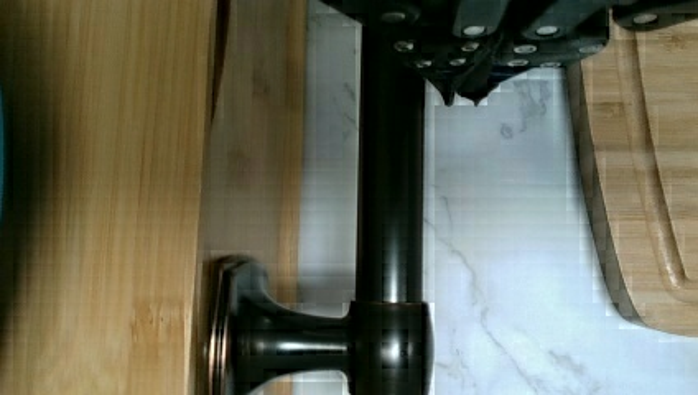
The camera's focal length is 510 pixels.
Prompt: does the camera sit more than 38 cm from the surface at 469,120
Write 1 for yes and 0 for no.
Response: 0

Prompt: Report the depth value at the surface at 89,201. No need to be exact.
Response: 11 cm

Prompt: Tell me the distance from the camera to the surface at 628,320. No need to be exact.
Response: 22 cm

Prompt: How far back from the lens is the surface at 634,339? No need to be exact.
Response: 22 cm

